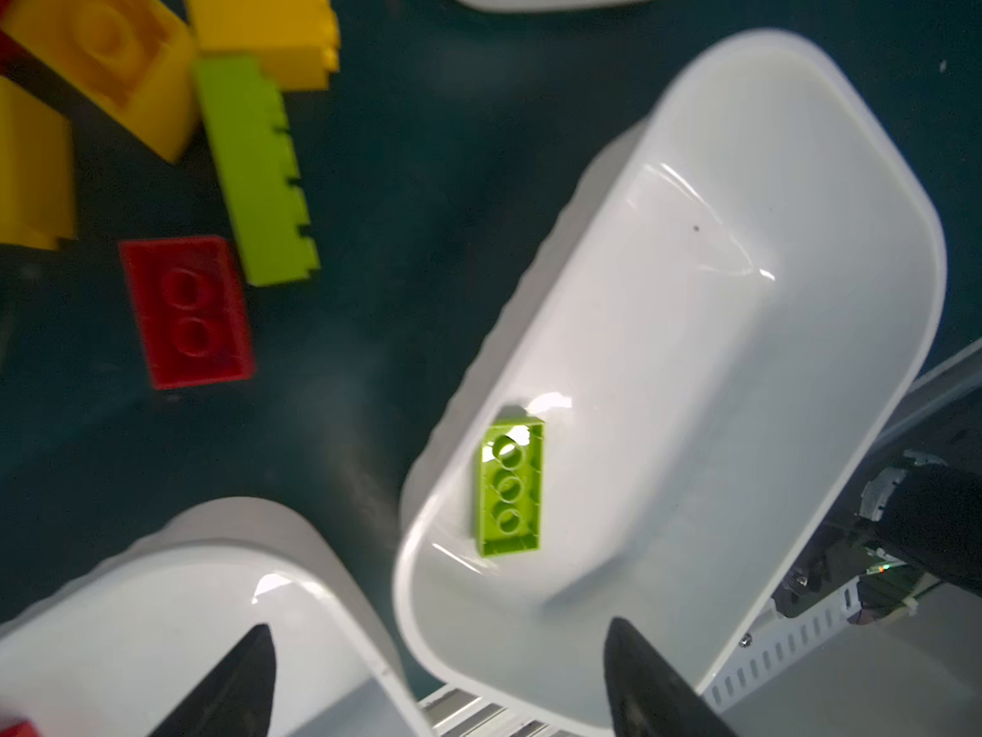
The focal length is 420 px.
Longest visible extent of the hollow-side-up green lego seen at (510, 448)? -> 6.3 centimetres
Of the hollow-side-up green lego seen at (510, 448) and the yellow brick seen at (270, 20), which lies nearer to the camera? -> the yellow brick
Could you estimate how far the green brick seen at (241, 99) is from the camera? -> 13.4 centimetres
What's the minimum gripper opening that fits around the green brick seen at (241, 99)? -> 2.5 centimetres
